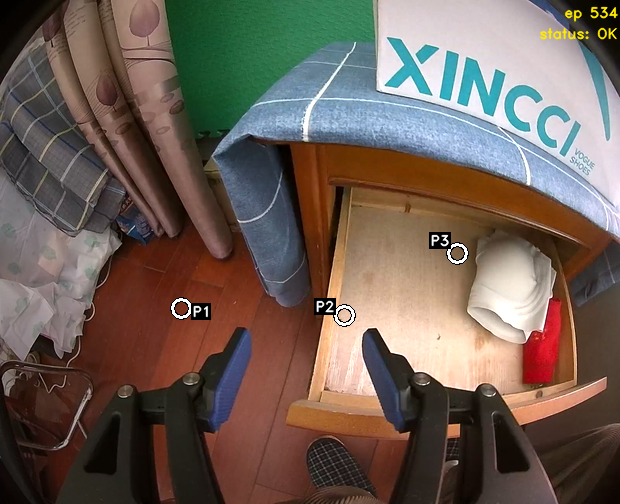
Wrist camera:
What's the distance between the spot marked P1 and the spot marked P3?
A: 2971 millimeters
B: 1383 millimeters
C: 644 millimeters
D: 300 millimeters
C
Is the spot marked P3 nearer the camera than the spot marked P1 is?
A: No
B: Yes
B
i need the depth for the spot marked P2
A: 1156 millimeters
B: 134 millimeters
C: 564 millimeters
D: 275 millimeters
D
